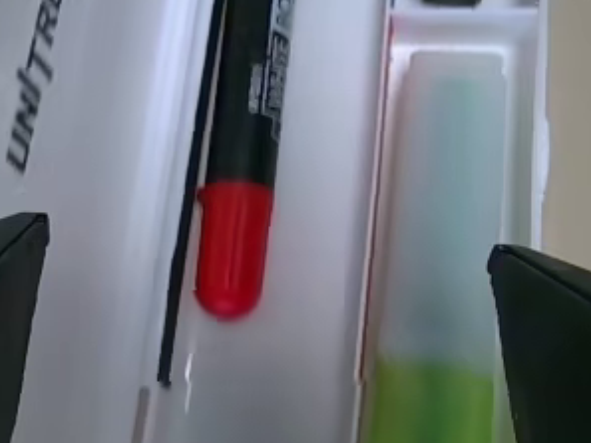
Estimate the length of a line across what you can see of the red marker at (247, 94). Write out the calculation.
Physical size ~ 1.7 cm
Opposite edges: (217, 91), (282, 98)
Apparent size = sqrt((282 - 217)**2 + (98 - 91)**2) = 65 px
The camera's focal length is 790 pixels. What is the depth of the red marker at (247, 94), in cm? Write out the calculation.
Depth = focal length * physical size / apparent size = 790 * 1.7 / 65 = 20.7 cm
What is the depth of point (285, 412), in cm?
18.5
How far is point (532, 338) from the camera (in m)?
0.11
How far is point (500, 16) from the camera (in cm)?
19.8
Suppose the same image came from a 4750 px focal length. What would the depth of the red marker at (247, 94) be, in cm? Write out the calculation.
Depth = focal length * physical size / apparent size = 4750 * 1.7 / 65 = 124.2 cm
